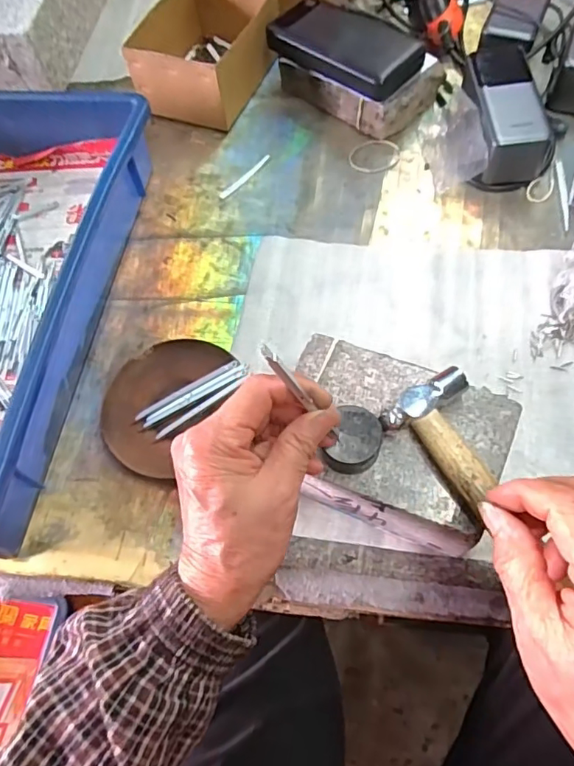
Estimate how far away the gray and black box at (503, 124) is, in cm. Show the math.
Edges: (499, 44), (518, 186)
Physical size ≈ 14.0 cm
Size in the image = √((518 − 499)² + (186 − 44)²) = 143 px
Focal length ≈ 520 px
Distance = focal length × physical size / size in the image = 520 × 14.0 / 143 = 50.9 cm
